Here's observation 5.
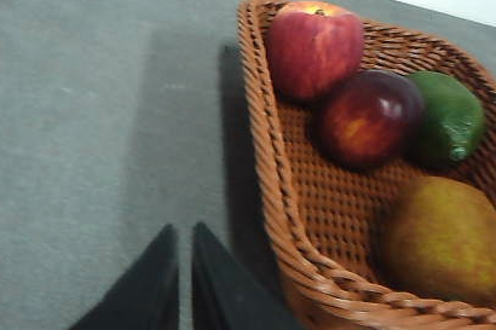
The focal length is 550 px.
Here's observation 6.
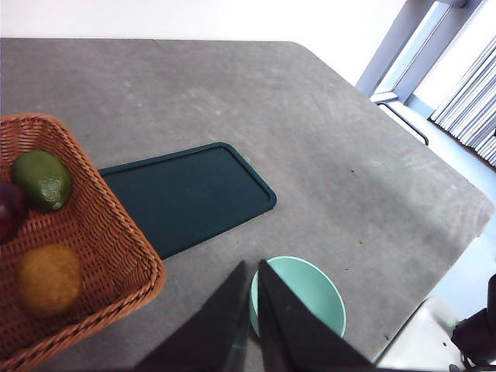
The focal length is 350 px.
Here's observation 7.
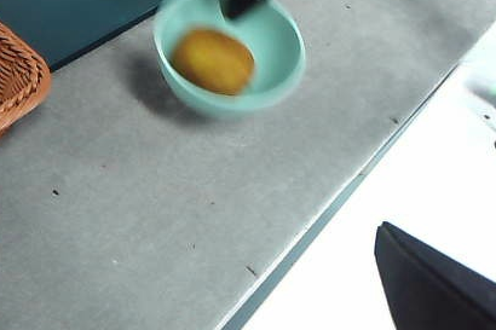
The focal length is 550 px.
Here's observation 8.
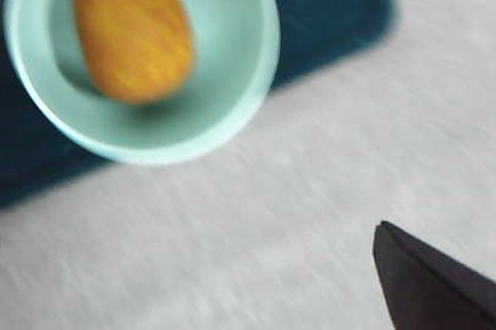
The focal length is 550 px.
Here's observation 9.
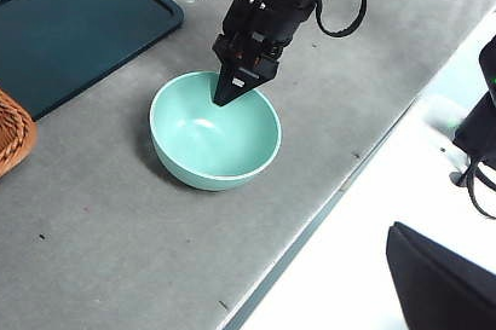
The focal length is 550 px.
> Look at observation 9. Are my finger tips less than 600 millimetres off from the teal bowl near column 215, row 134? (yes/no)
Yes
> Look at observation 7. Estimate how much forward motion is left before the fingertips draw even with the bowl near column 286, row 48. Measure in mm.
361 millimetres
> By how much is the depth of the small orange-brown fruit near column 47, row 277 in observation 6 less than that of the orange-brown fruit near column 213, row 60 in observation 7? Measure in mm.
135 millimetres
